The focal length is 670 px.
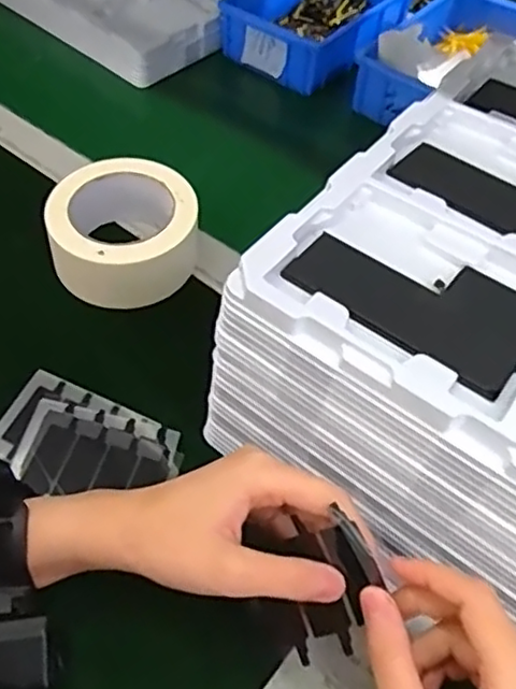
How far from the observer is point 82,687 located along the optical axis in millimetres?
346

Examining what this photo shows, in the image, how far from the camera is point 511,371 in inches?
12.04

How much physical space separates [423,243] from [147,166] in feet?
0.780

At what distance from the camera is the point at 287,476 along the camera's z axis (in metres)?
0.312

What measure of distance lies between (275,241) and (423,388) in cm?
9.7

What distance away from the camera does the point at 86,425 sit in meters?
0.419

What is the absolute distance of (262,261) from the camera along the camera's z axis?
1.030 ft

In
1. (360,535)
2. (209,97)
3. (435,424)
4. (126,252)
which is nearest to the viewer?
(435,424)

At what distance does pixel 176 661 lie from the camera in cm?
35.9

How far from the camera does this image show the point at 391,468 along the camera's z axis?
1.054ft

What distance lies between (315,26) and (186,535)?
61.6 centimetres

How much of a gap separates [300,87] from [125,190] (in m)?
0.253

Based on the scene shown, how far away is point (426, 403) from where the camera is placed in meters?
0.282

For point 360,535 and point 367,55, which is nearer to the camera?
point 360,535

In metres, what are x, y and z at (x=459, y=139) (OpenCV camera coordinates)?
(0.119, -0.123, 0.405)

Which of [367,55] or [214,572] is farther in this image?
[367,55]

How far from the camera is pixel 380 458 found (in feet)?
1.061

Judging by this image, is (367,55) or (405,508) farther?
(367,55)

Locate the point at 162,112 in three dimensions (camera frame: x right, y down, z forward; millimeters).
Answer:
(-100, -245, 673)

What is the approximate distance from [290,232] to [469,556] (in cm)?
16.9

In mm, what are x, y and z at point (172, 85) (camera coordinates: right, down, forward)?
(-89, -274, 673)

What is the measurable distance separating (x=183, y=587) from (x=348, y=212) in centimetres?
20.0

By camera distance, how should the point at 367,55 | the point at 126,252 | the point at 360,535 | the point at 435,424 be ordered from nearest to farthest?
the point at 435,424 < the point at 360,535 < the point at 126,252 < the point at 367,55
